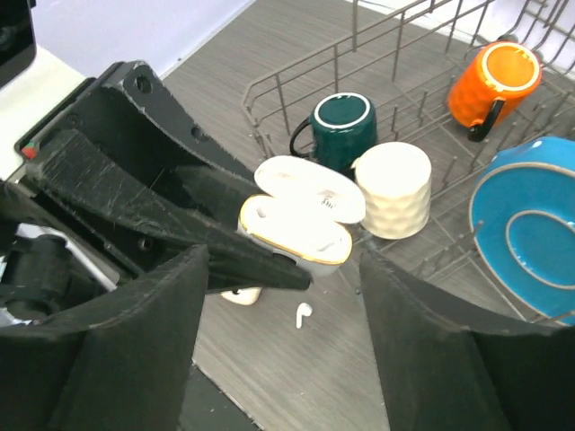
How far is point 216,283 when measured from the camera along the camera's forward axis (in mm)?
183

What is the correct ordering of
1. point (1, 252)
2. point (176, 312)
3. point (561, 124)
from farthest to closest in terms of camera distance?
point (561, 124), point (1, 252), point (176, 312)

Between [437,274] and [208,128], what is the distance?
43.2cm

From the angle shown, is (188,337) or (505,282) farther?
(505,282)

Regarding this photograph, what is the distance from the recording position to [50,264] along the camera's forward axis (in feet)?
1.267

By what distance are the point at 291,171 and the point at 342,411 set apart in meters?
0.346

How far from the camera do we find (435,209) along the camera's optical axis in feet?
1.567

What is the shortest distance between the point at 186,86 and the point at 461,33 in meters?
0.513

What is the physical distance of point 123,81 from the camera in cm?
14.6

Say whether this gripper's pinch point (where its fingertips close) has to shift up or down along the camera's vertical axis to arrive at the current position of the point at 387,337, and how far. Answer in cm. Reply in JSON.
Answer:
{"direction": "down", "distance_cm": 1.9}

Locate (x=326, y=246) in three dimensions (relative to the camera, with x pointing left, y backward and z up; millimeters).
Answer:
(-16, -154, -14)

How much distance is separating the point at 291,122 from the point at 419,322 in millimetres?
545

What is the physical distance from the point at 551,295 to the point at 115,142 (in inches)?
15.40

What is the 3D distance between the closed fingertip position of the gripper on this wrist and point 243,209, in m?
0.030

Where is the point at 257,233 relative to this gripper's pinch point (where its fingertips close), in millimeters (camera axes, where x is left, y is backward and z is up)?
(11, -7, 10)

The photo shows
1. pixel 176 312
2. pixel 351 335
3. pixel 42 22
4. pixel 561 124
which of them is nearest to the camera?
pixel 176 312

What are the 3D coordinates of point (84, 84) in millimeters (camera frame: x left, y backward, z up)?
(91, -156, 58)

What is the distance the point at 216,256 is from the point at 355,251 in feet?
1.118

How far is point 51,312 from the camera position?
389mm

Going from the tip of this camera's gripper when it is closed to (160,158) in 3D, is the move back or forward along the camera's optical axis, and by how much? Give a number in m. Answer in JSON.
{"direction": "forward", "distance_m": 0.029}

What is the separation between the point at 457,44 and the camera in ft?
2.031

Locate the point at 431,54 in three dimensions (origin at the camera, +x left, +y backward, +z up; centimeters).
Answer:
(-25.3, -61.8, 28.5)

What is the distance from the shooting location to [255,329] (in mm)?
450

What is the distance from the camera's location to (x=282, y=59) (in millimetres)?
669

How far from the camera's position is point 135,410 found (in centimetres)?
8.3

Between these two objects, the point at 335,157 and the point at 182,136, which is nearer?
the point at 182,136
